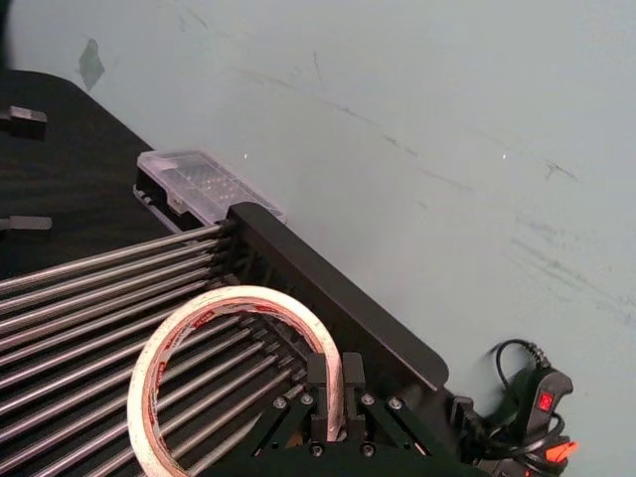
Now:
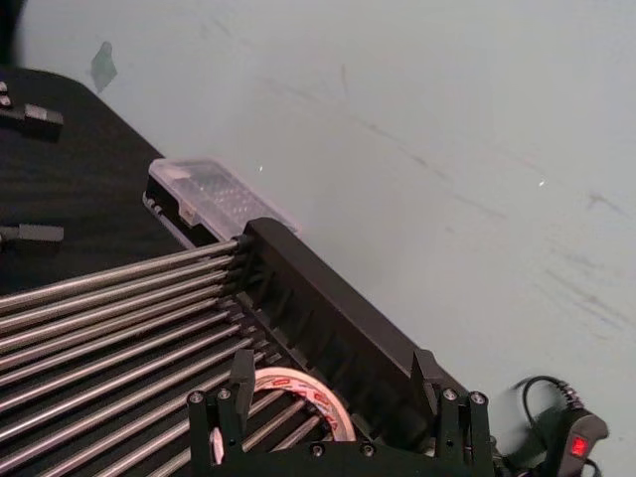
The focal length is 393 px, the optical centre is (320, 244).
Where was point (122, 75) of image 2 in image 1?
[109, 71]
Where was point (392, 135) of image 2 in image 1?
[365, 118]
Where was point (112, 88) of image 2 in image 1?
[100, 85]
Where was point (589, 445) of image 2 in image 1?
[555, 400]
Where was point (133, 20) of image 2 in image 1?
[115, 16]
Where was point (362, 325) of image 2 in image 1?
[338, 297]
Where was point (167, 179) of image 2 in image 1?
[155, 170]
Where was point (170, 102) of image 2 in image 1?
[156, 96]
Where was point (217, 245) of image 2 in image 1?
[201, 229]
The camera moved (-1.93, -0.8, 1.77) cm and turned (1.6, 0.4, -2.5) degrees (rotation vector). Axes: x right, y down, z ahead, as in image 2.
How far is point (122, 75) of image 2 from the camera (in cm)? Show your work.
Match in image 1: (109, 71)
Lens distortion: small
With the camera's turn undone = (109, 71) rotated by (-1.6, -0.4, 2.5) degrees = (115, 74)
Shift in x = 115 − 122 = -7 px, too small to triangulate
Depth ≈ 57.6 cm
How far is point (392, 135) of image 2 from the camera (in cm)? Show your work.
Match in image 1: (365, 118)
Lens distortion: small
With the camera's turn undone = (365, 118) rotated by (-1.6, -0.4, 2.5) degrees = (367, 132)
Shift in x = 367 − 392 = -25 px
Pixels from centre = 367 − 320 = 47 px
Depth = (focal length × move right − pixels from centre × move ahead) ÷ shift = (393 × (-1.93) − 47 × 1.77) ÷ (-25) = (-758.49 − 83.19) ÷ (-25) = -841.68 ÷ (-25) = 33.7 cm
